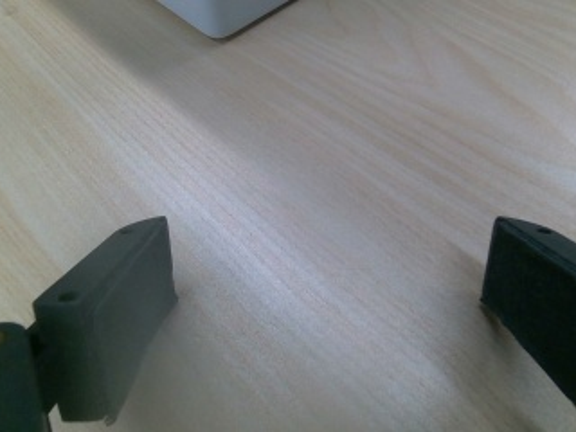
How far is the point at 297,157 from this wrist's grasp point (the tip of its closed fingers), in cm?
3.1

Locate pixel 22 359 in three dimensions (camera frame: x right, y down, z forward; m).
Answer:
(-0.036, 0.020, 0.053)

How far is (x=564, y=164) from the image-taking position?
123mm

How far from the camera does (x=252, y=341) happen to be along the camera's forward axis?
0.099 metres

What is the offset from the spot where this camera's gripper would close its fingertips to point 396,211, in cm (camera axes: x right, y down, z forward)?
(2.2, -1.0, 0.3)

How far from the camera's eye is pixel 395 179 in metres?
0.121

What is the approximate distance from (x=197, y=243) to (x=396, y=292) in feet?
0.186

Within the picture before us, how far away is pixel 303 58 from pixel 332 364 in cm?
10.8

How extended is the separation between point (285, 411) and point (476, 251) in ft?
0.221

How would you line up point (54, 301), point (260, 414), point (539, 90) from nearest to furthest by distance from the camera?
point (54, 301), point (260, 414), point (539, 90)

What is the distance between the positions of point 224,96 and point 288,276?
0.070m

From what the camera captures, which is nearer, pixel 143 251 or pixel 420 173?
pixel 143 251

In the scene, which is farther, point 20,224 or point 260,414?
point 20,224

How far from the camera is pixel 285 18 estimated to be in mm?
156

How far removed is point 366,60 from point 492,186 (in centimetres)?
6.5

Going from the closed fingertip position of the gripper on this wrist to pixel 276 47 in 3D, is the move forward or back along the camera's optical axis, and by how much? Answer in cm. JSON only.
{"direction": "forward", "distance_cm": 3.6}

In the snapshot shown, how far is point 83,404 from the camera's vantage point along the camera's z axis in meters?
0.063

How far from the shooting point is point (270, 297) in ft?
0.340

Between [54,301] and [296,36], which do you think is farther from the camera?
[296,36]

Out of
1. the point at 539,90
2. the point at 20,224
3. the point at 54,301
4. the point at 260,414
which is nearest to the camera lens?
the point at 54,301

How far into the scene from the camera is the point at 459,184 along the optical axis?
0.393ft

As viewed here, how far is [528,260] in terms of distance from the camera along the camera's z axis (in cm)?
7.5

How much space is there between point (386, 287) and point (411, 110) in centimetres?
6.4

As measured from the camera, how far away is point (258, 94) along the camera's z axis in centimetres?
13.7

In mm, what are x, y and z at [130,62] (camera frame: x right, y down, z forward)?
(-58, -57, 145)

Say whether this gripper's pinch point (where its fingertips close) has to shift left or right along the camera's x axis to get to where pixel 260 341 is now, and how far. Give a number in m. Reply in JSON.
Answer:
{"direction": "left", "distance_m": 0.018}

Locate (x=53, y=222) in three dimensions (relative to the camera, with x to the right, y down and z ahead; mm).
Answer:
(-69, 2, 114)
